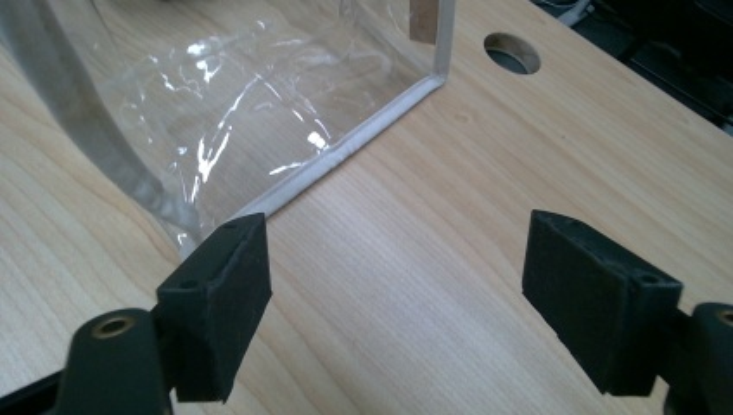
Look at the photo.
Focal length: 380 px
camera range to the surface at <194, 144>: 199mm
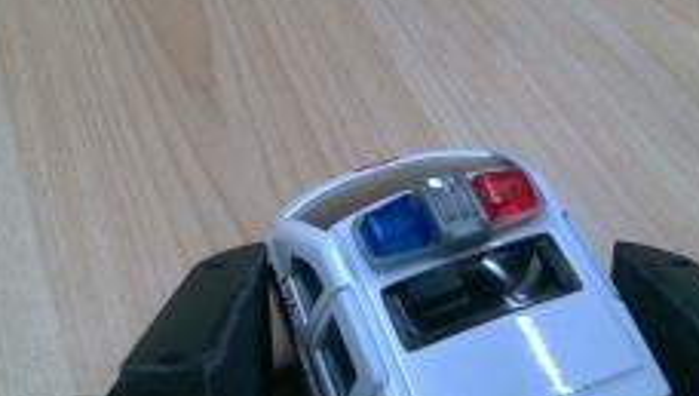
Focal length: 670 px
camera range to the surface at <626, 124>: 135mm
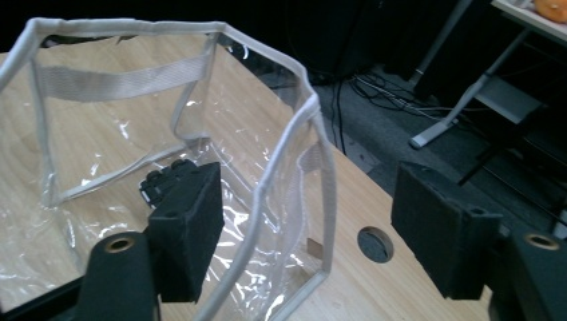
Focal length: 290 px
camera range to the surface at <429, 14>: 1702mm
